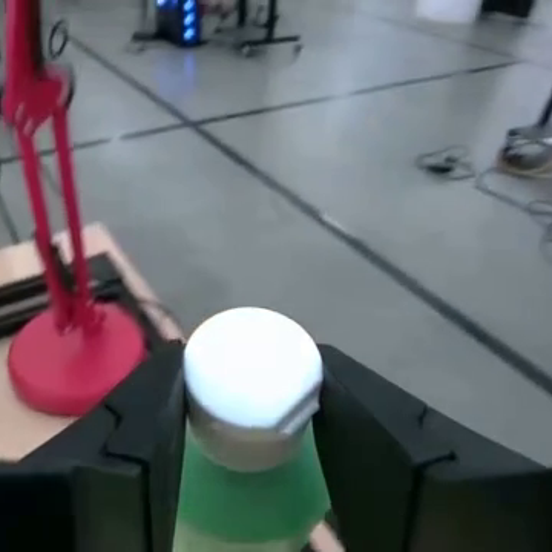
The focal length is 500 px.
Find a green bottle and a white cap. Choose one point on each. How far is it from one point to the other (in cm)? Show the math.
Green bottle: pixel (255, 496), depth ≈ 10.6 cm
White cap: pixel (252, 365), depth ≈ 9.5 cm
Gap in the image plane ≈ 3.0 cm
Depth gap = 10.6 - 9.5 = 1.1 cm
Straight-line distance = √(gap in the image plane² + depth gap²) = √(3.0² + 1.1²) = 3.2 cm
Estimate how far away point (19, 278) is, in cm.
67.9
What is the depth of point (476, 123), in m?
3.507
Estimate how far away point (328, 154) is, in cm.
308.8
